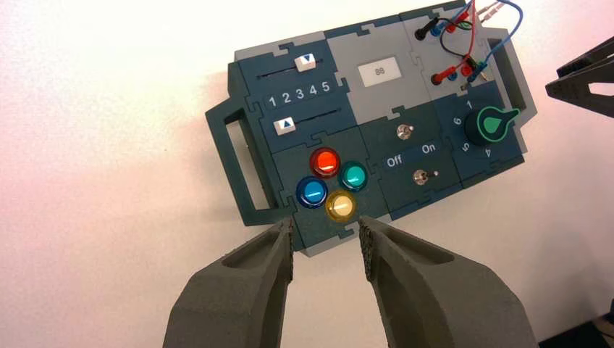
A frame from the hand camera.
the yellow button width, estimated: 0.032 meters
